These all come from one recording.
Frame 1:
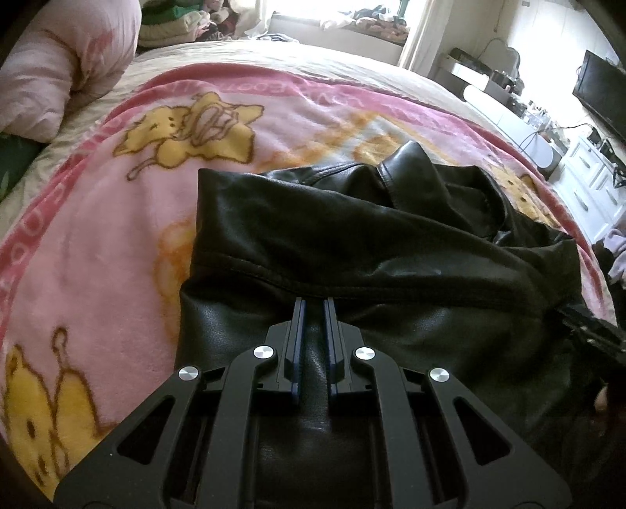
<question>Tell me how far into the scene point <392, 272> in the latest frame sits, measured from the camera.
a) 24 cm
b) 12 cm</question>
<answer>b) 12 cm</answer>
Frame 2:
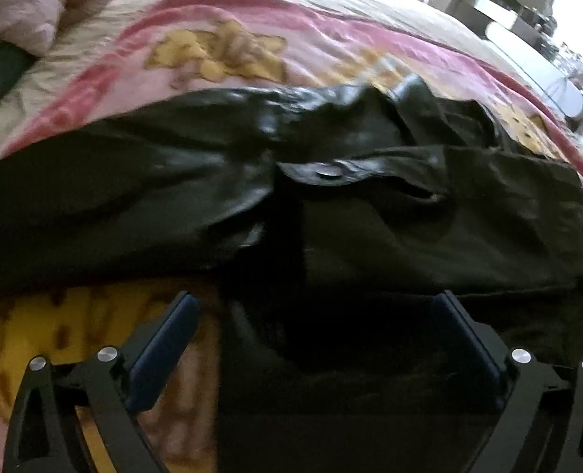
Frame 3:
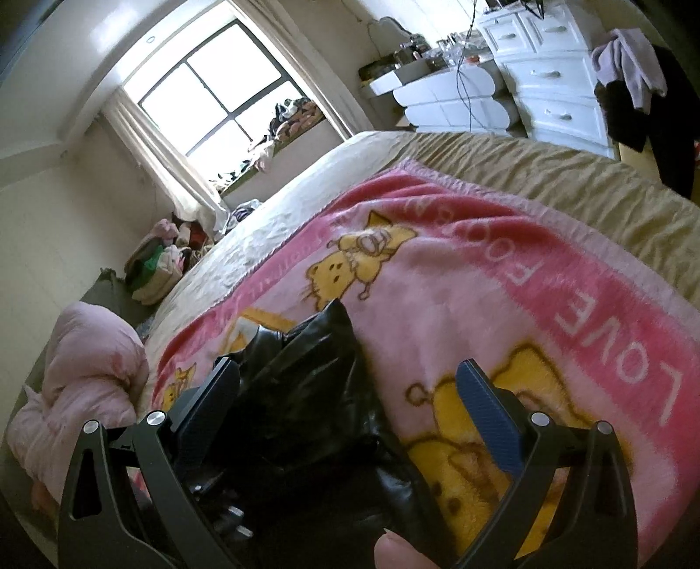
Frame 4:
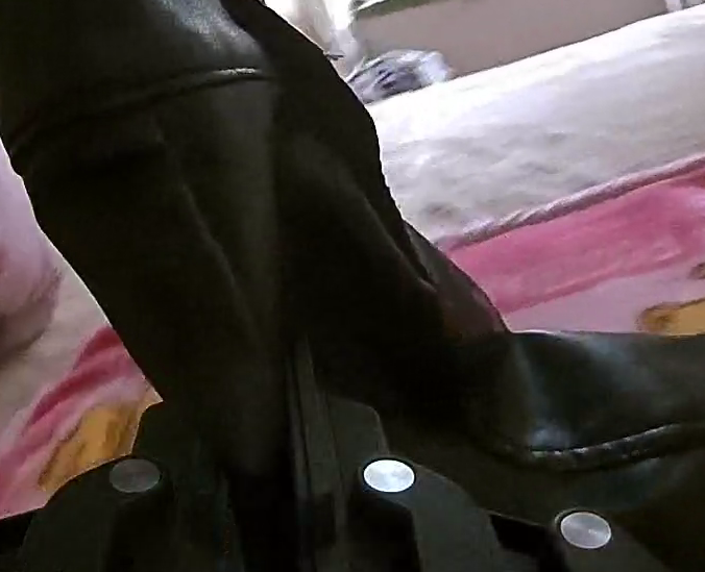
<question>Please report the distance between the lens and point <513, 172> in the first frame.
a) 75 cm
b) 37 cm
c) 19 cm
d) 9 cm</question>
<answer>b) 37 cm</answer>
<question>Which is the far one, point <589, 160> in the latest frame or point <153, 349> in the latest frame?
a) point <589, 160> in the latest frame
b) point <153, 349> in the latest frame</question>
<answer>a) point <589, 160> in the latest frame</answer>
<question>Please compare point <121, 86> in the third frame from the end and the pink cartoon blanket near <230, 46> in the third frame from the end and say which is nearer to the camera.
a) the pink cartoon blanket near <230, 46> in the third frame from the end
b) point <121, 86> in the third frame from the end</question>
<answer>b) point <121, 86> in the third frame from the end</answer>
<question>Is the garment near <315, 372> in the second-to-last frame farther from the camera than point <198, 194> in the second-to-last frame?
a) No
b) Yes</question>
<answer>a) No</answer>
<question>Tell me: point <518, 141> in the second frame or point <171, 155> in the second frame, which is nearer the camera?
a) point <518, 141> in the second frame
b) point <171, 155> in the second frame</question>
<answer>b) point <171, 155> in the second frame</answer>
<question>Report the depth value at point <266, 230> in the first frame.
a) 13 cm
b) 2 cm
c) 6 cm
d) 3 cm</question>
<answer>a) 13 cm</answer>
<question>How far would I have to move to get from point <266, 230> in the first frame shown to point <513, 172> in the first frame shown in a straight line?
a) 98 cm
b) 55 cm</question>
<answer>b) 55 cm</answer>
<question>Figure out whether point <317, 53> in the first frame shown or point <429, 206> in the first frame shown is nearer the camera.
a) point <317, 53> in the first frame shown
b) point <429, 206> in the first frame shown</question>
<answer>b) point <429, 206> in the first frame shown</answer>
